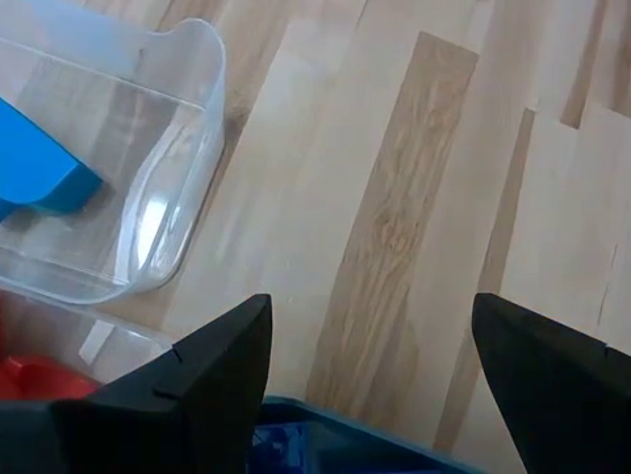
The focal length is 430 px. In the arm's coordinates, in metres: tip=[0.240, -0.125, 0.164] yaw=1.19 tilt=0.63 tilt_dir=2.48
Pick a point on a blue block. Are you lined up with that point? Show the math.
Blue block: at (26, 173)
Spot straight below the gripper: (300, 336)
Gap right in the picture ≈ -0.146 m
Gap up in the picture ≈ 0.079 m
Picture right, in the arm's axes = (cos(yaw), sin(yaw)) = (cos(1.19), sin(1.19)) = (0.372, 0.928)
Picture up, in the arm's axes = (-sin(yaw), cos(yaw)) = (-0.928, 0.372)
Move = gap right × picture right + gap up × picture up = -0.146 × (0.372, 0.928) + 0.079 × (-0.928, 0.372) = (-0.128, -0.106) m
Goal = tip + move = (0.240, -0.125) + (-0.128, -0.106) = (0.112, -0.231) m
Length of the move = √((-0.128)² + (-0.106)²) = 0.166 m
Lined up (within 0.02 m)? 0.166 ≥ 0.02, so no
